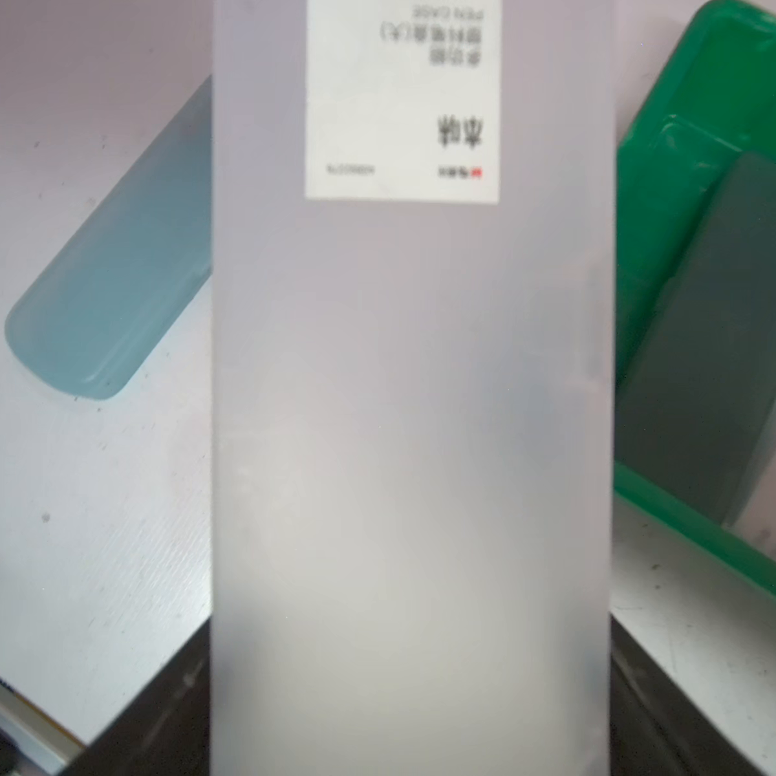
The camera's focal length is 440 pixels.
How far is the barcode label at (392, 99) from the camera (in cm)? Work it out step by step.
Physical size ≈ 3.4 cm
Opposite edges: (307, 99), (500, 101)
Size in the image = √((500 − 307)² + (101 − 99)²) = 193 px
Distance from the camera = focal length × physical size / size in the image = 440 × 3.4 / 193 = 7.8 cm
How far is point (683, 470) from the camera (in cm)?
22.0
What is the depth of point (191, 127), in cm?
26.7
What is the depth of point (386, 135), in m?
0.076
